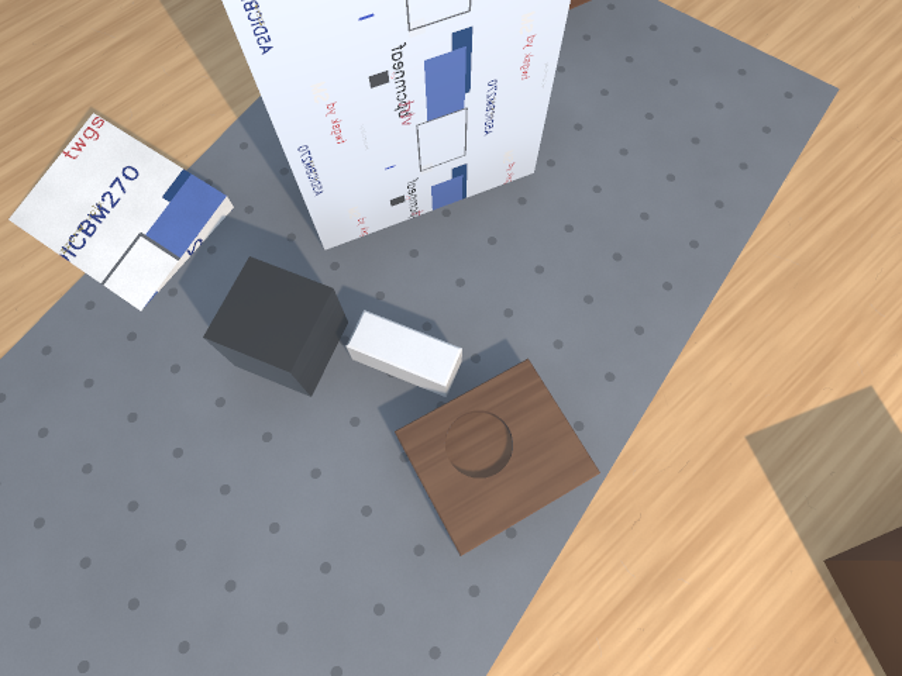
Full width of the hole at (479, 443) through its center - 0.026 meters
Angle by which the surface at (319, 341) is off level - 90 degrees
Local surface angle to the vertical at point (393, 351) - 90 degrees
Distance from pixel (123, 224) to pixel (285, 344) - 0.117 meters
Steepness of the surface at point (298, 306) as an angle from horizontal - 0 degrees
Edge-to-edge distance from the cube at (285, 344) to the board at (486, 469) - 0.040 meters
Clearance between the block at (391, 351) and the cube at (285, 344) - 0.009 meters
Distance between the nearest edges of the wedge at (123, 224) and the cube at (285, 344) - 0.044 meters
